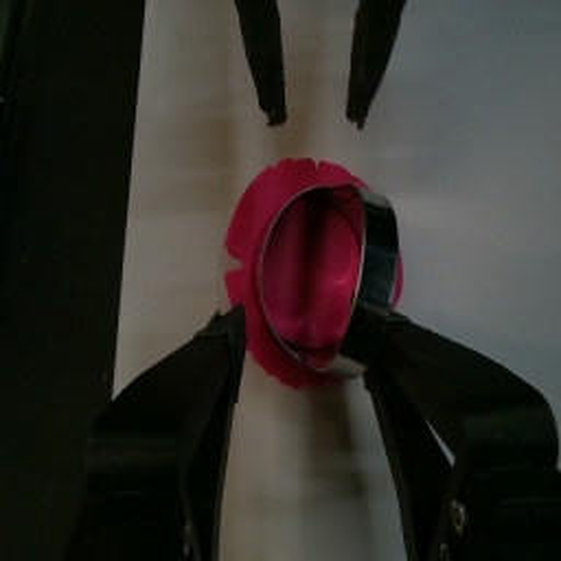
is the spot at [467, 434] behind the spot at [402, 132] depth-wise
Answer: no
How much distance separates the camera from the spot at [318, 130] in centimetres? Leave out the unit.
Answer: 18.0
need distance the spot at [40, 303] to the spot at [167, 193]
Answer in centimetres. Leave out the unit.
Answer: 8.1
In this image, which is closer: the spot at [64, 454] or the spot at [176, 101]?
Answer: spot at [64, 454]
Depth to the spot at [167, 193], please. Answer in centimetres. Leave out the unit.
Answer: 18.4
